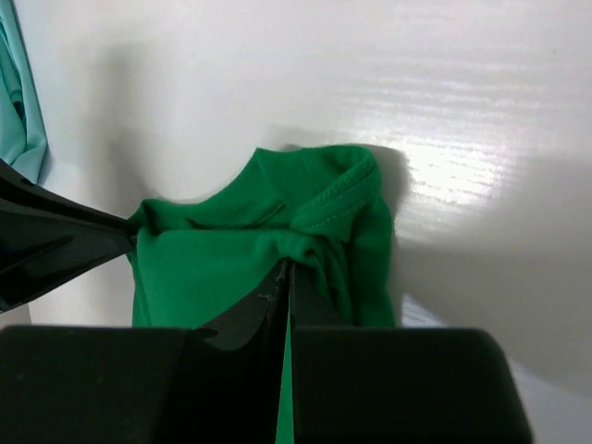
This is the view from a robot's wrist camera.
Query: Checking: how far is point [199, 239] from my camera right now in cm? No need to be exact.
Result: 19
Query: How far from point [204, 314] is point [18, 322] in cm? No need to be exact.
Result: 63
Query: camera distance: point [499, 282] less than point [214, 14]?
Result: Yes
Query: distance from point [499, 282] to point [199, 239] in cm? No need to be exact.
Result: 14
